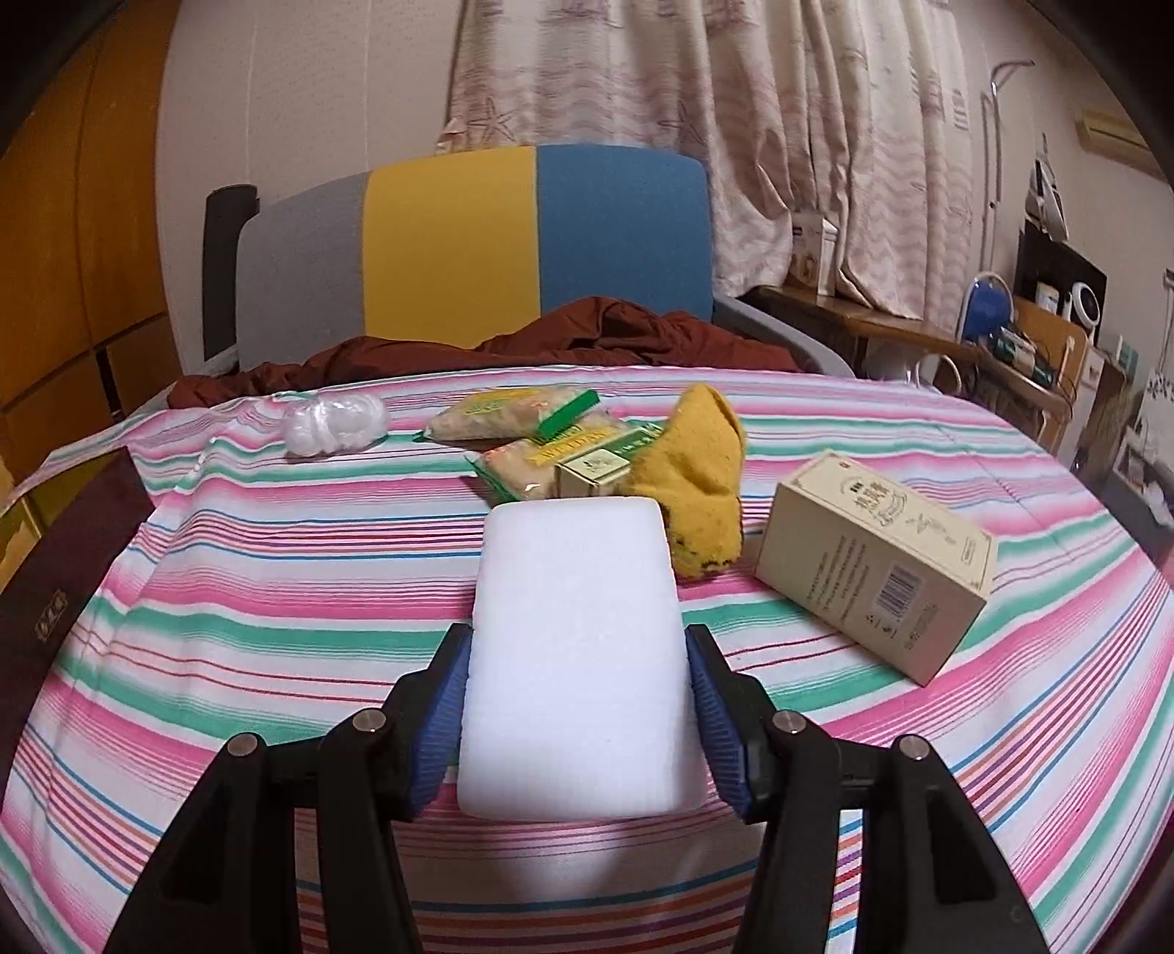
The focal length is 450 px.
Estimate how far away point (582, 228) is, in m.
0.793
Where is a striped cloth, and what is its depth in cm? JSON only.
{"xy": [275, 594], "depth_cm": 17.2}
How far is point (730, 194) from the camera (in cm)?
89.2
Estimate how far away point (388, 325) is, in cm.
83.7
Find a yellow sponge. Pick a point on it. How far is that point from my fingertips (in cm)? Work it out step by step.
Where the fingertips would meet: at (580, 636), depth ≈ 12.9 cm
Yellow sponge: at (690, 472), depth ≈ 17.6 cm
Ahead = object depth − fingertip depth = 17.6 − 12.9 = 4.7 cm
Right of the fingertips ≈ 4.5 cm
Down from the fingertips ≈ -5.3 cm
Total distance = √(ahead² + right² + down²) = √(4.7² + 4.5² + (-5.3)²) = 8.4 cm
